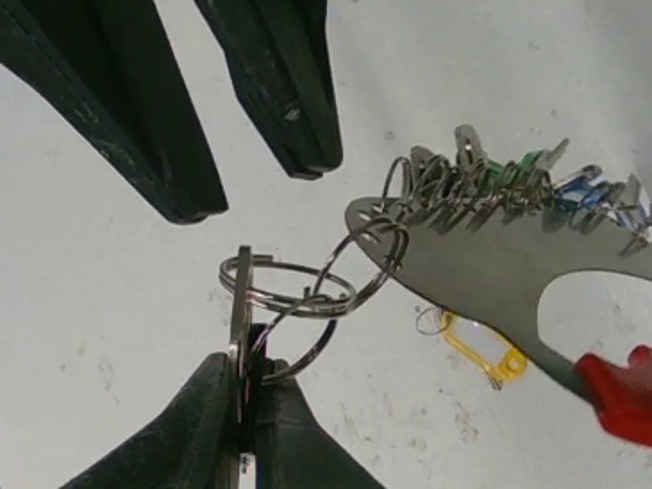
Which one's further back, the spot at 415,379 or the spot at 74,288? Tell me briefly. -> the spot at 74,288
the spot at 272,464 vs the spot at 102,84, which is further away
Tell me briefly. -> Probably the spot at 102,84.
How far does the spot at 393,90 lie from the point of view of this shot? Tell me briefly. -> About 42.0 cm from the camera.
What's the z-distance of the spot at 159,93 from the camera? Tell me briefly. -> Roughly 16.1 cm.
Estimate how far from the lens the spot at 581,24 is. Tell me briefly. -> About 36.2 cm from the camera.
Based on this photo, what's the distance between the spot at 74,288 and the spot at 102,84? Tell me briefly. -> Looks like 48.3 cm.
